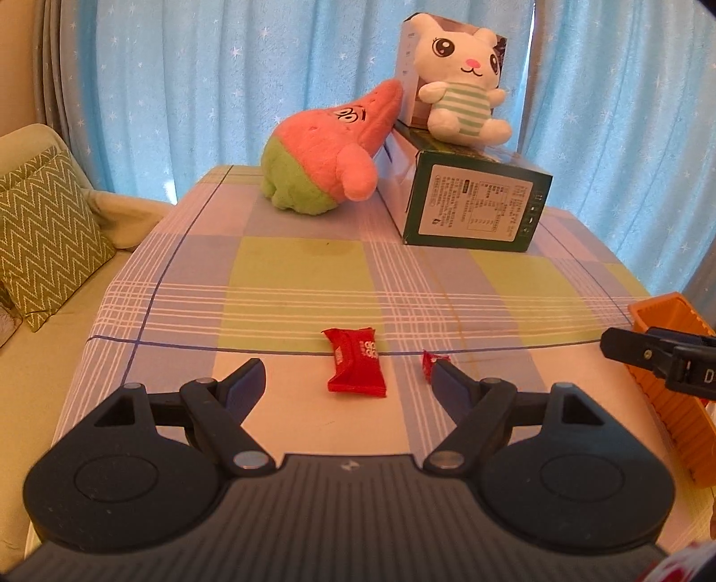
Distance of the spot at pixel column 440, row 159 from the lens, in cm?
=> Approx. 35.5 centimetres.
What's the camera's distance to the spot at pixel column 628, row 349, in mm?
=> Approx. 157 millimetres.
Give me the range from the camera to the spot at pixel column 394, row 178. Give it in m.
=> Approx. 0.458 metres.
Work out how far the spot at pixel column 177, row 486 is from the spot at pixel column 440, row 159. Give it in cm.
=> Approx. 38.2 centimetres.
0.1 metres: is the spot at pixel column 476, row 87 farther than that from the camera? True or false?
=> True.
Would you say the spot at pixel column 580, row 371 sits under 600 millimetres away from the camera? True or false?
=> True.
